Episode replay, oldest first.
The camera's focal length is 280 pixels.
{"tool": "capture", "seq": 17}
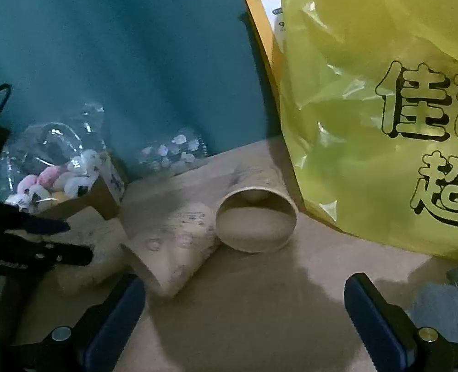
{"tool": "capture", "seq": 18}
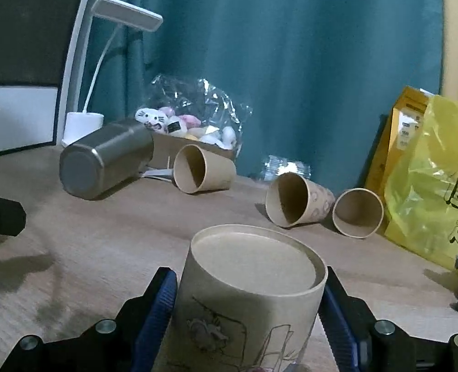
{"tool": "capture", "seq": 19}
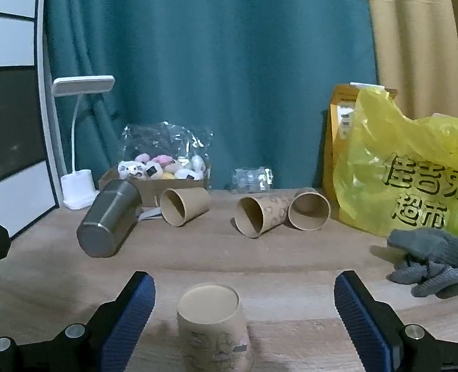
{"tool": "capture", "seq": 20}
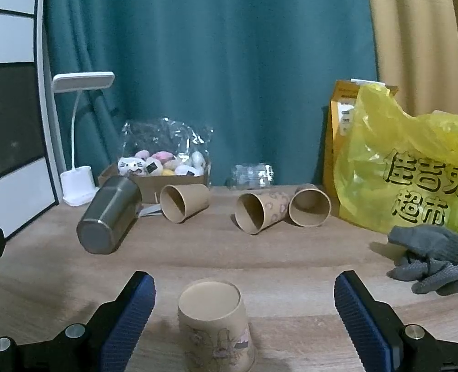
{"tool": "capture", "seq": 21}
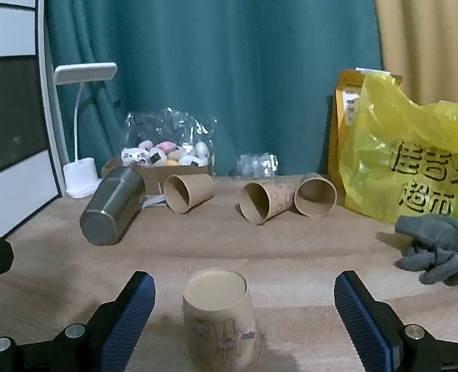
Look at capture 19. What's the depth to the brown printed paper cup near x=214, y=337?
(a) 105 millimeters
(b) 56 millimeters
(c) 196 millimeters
(c)
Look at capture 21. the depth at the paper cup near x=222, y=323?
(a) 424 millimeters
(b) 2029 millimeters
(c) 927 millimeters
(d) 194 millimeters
(d)
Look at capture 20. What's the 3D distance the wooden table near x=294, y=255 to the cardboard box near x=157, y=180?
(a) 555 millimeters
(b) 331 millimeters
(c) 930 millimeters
(b)
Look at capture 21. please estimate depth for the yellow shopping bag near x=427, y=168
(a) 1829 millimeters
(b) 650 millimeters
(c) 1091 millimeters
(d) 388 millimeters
(d)
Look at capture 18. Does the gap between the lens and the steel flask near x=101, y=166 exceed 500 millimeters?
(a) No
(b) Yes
(a)
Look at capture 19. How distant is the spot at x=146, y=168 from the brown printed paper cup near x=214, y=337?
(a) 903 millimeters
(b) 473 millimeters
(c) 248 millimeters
(b)
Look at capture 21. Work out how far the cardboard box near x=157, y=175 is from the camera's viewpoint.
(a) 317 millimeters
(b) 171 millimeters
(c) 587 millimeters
(c)
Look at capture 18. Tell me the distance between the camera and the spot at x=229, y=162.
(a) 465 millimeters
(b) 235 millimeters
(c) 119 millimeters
(a)
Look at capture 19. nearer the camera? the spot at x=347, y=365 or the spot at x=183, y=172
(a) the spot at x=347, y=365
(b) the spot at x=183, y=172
(a)
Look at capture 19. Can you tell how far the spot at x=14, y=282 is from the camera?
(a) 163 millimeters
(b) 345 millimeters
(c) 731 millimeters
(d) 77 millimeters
(b)
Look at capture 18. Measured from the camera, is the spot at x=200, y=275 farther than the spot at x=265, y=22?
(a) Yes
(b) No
(b)
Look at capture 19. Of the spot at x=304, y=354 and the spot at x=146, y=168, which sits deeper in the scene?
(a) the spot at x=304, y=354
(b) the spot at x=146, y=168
(b)
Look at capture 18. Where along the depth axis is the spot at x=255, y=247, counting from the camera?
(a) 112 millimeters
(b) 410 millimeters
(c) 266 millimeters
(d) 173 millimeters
(a)
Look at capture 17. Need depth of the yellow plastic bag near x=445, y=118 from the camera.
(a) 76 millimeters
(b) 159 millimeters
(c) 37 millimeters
(b)
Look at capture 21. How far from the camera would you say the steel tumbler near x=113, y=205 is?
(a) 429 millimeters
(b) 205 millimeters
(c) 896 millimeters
(a)
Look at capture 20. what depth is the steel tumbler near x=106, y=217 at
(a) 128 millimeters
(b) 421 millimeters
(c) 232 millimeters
(b)
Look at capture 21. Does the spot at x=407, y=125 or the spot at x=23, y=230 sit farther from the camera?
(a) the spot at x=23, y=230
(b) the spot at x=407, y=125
(a)
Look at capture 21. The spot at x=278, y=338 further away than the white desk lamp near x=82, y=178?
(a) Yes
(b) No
(b)
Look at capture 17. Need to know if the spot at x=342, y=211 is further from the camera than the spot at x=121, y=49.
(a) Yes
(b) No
(b)
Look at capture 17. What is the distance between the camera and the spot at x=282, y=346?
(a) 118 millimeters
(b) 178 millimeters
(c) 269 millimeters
(b)
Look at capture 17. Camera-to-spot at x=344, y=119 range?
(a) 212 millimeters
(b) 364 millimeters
(a)
